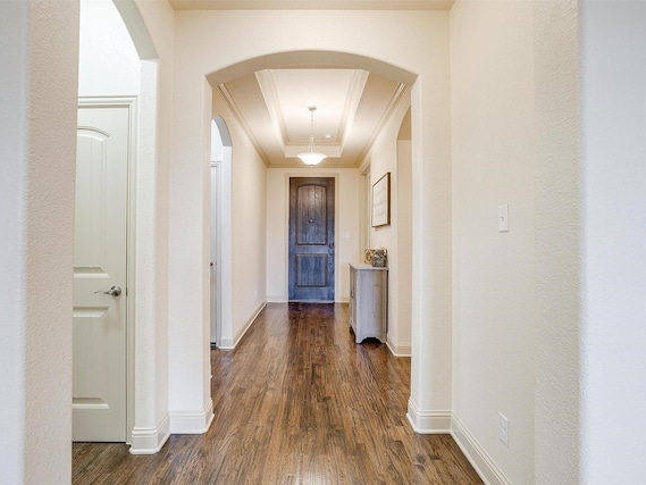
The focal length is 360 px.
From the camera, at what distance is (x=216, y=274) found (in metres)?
3.82

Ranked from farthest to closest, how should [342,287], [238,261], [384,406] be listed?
[342,287] → [238,261] → [384,406]

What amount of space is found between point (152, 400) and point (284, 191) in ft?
15.9

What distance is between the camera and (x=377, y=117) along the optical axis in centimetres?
394

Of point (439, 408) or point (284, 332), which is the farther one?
point (284, 332)

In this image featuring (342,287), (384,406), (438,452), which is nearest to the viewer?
(438,452)

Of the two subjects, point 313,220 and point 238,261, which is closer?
point 238,261

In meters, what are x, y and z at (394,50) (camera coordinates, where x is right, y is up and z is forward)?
(0.43, 1.16, 2.17)

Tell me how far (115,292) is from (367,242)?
180 inches

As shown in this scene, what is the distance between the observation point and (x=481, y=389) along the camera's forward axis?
70.5 inches

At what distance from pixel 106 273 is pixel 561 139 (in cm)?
215

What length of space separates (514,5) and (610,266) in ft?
3.96

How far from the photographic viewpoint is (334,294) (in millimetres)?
6540

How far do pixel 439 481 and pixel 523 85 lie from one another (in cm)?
180

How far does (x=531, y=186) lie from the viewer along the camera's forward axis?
54.5 inches

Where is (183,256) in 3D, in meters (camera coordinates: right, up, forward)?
(-0.83, -0.08, 2.10)

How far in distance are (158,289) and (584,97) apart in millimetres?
1978

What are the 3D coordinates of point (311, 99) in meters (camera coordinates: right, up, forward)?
(-0.13, 1.56, 3.90)

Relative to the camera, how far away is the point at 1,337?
0.86m

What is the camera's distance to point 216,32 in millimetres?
2152

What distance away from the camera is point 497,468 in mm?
1622

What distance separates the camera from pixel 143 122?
1916 millimetres

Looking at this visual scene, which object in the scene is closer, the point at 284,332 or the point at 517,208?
the point at 517,208
